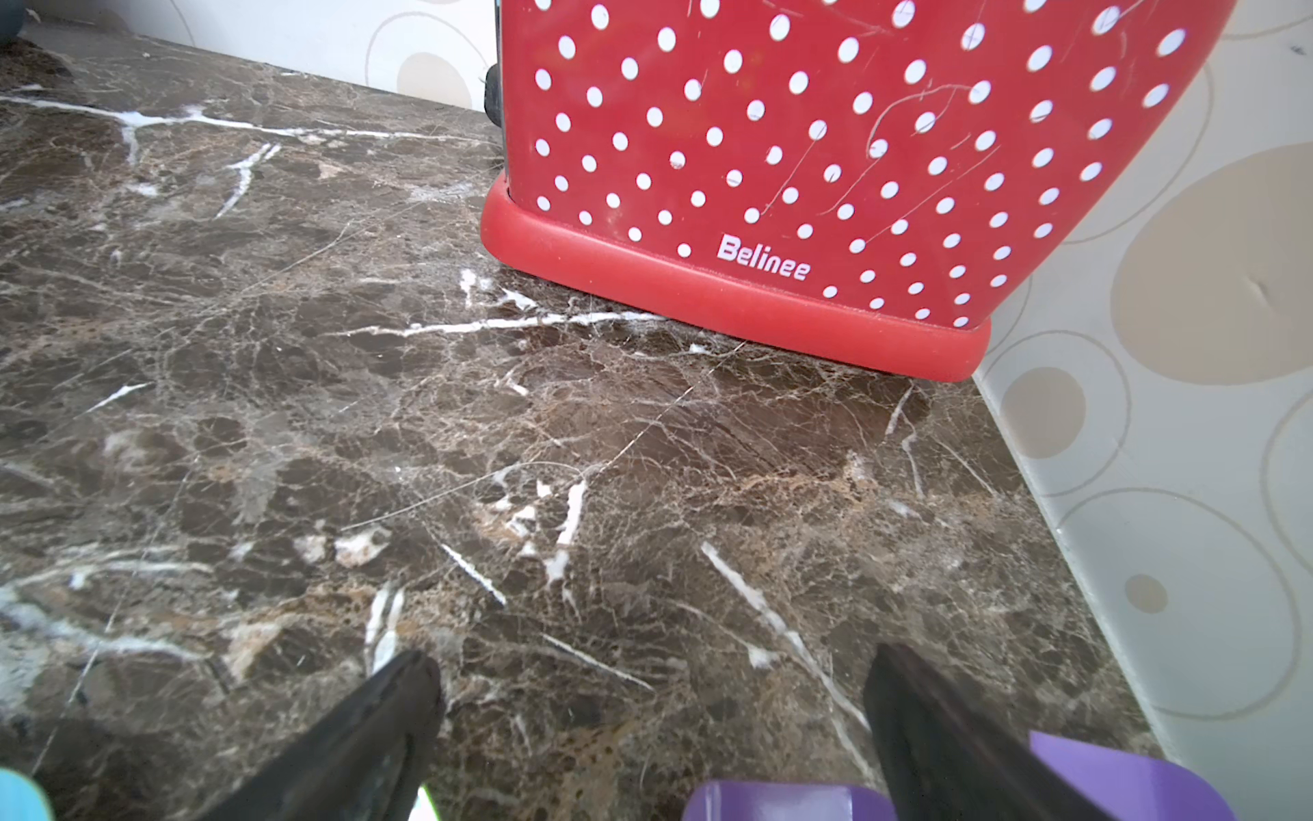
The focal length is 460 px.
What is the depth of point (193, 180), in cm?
24.1
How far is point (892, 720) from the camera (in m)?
0.087
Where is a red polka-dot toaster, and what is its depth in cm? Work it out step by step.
Pixel: (817, 163)
Edge pixels: (492, 190), (1106, 190)
Size in pixels = 1106 − 492 = 614 px
Physical size ≈ 26.1 cm
Distance from the camera = focal length × physical size ÷ size in pixels = 460 × 26.1 ÷ 614 = 19.6 cm
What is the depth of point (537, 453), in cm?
19.3
